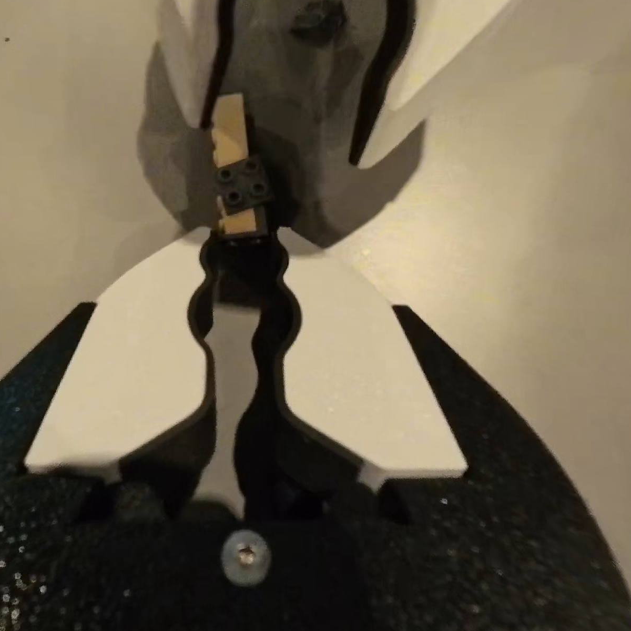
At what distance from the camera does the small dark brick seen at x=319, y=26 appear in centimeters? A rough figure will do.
Approximately 16 cm.
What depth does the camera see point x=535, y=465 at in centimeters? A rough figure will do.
Approximately 7 cm.
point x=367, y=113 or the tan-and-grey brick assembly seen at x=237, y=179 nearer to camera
point x=367, y=113
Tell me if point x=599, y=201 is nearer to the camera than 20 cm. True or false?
True.
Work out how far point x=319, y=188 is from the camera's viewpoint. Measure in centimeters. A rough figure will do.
15 cm, roughly.
